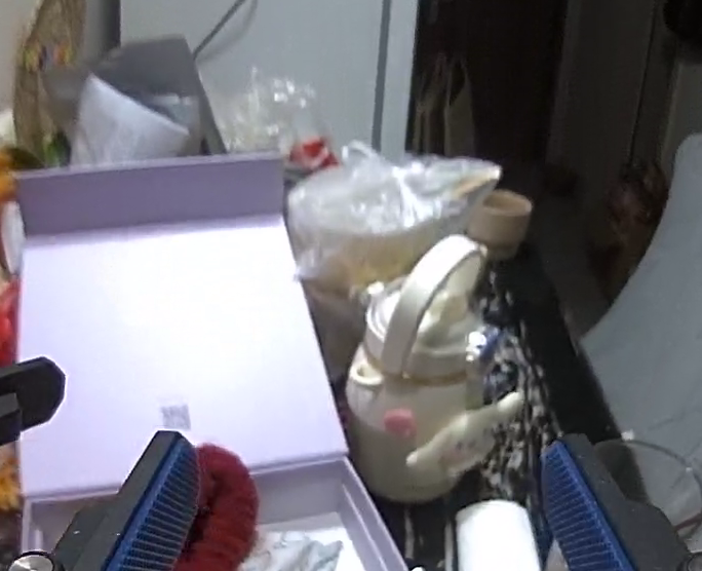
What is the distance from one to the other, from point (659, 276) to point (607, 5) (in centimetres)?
283.0

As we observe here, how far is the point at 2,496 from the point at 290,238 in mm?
314

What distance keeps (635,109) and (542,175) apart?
2.764 feet

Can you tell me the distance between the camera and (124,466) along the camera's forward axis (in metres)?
0.384

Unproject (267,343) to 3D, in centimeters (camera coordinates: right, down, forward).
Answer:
(-6.1, 4.3, 46.1)

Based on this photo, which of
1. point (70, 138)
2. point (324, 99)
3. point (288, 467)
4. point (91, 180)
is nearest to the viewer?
point (288, 467)

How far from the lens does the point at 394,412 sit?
407 millimetres

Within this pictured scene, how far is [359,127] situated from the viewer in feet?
3.477

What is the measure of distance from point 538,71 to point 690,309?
3.194m

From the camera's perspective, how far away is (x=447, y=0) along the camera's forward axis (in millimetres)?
3454

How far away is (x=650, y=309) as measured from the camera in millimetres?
872

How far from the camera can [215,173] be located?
0.501 meters

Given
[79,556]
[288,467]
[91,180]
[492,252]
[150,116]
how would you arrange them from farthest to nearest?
[492,252] > [150,116] > [91,180] > [288,467] > [79,556]

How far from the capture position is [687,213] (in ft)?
2.825

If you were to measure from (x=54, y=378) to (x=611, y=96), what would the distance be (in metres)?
3.437

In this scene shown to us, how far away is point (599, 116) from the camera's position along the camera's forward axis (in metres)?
3.234

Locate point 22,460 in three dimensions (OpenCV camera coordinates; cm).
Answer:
(-21.9, 11.7, 36.9)

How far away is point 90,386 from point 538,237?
8.966 feet

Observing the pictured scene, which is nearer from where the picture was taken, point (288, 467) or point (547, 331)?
point (288, 467)

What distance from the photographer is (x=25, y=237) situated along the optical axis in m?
0.474

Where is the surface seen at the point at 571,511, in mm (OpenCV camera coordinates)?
(39, 40, 102)

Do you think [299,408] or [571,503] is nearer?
[571,503]
